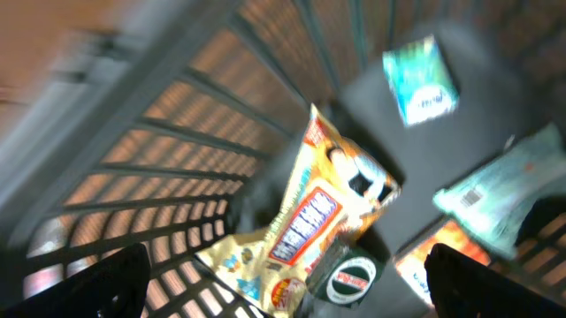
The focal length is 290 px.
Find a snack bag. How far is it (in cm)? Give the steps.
Position in the image: (340, 190)
Edge pixels: (235, 291), (358, 146)
Size in pixels = sqrt((358 - 235)^2 + (291 - 146)^2) = 190 px
Actual size: about 18.5 cm
Distance = focal length * actual size / size in pixels = 290 * 18.5 / 190 = 28.2 cm
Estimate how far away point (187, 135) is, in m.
0.193
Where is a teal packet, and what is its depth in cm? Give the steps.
Position in the image: (423, 88)
Edge pixels: (406, 45), (434, 117)
Size in pixels = sqrt((434 - 406)^2 + (117 - 45)^2) = 77 px
Actual size: about 8.2 cm
Distance = focal length * actual size / size in pixels = 290 * 8.2 / 77 = 30.9 cm
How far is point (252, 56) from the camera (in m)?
0.173
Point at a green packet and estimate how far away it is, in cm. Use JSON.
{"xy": [490, 200], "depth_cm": 26.6}
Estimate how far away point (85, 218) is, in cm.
18.6
